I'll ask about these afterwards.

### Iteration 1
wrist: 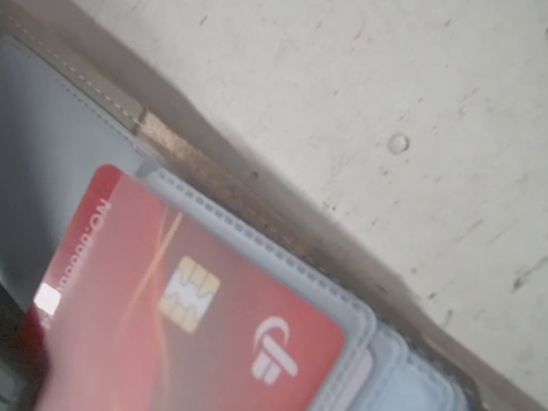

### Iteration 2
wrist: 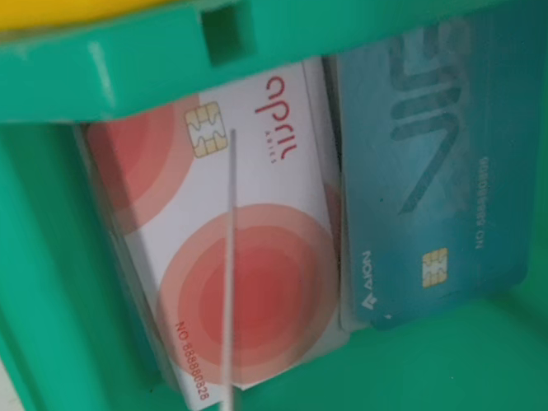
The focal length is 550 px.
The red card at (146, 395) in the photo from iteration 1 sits 9.5 centimetres from the camera.
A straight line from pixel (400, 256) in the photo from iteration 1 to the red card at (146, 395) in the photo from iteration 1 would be 5.0 centimetres long.
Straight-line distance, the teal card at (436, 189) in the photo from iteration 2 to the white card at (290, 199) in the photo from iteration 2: 4.3 centimetres.
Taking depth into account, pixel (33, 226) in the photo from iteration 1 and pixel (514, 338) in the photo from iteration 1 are 9.8 centimetres apart.
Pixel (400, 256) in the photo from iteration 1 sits 9.7 centimetres from the camera.
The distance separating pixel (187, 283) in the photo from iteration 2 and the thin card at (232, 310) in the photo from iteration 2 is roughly 1.6 centimetres.
